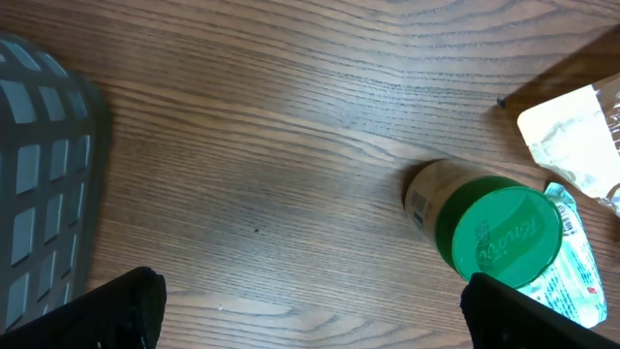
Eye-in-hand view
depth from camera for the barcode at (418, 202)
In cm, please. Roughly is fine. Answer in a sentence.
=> From the lens, the barcode at (418, 202) is about 23cm away.
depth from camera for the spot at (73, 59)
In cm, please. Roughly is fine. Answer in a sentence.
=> From the lens, the spot at (73, 59) is about 23cm away.
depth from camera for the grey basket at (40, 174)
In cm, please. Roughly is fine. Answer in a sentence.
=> From the lens, the grey basket at (40, 174) is about 15cm away.
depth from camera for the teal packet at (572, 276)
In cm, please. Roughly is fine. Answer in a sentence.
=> From the lens, the teal packet at (572, 276) is about 25cm away.
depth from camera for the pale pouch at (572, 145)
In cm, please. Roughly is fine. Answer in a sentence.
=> From the lens, the pale pouch at (572, 145) is about 21cm away.
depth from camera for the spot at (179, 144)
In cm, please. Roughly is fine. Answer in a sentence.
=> From the lens, the spot at (179, 144) is about 24cm away.
